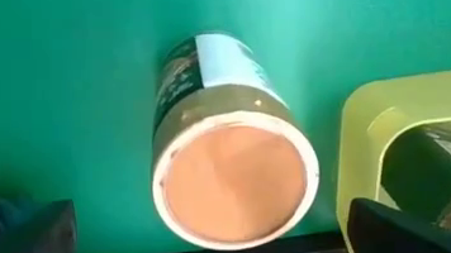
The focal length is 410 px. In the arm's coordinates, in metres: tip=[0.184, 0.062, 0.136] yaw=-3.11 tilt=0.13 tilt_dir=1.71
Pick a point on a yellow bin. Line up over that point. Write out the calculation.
Yellow bin: pixel (376, 108)
Going straight down, the gripper lands at: (209, 152)
Error right in the image ≈ 0.097 m
Error up in the image ≈ -0.017 m (as if seen from straight overhead; perspective puts the point's pixel above the landing spot)
Image right, in the arm's axes = (cos(yaw), sin(yaw)) = (cos(-3.11), sin(-3.11)) = (-1.000, -0.032)
Image up, in the arm's axes = (-sin(yaw), cos(yaw)) = (0.032, -1.000)
Move = error right * image right + error up * image up = 0.097 * (-1.000, -0.032) + (-0.017) * (0.032, -1.000) = (-0.098, 0.014) m
Goal = tip + move = (0.184, 0.062) + (-0.098, 0.014) = (0.086, 0.076) m
Distance to move = sqrt((-0.098)^2 + 0.014^2) = 0.099 m
Lined up to begin with (within 0.02 m)? 0.099 >= 0.02, so no
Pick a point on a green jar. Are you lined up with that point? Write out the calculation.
Green jar: pixel (231, 146)
Going straight down, the gripper lands at: (209, 152)
Error right in the image ≈ 0.007 m
Error up in the image ≈ 0.002 m
Image right, in the arm's axes = (cos(yaw), sin(yaw)) = (cos(-3.11), sin(-3.11)) = (-1.000, -0.032)
Image up, in the arm's axes = (-sin(yaw), cos(yaw)) = (0.032, -1.000)
Move = error right * image right + error up * image up = 0.007 * (-1.000, -0.032) + 0.002 * (0.032, -1.000) = (-0.007, -0.002) m
Goal = tip + move = (0.184, 0.062) + (-0.007, -0.002) = (0.177, 0.060) m
Distance to move = sqrt((-0.007)^2 + (-0.002)^2) = 0.007 m
Lined up (within 0.02 m)? 0.007 < 0.02, so yes
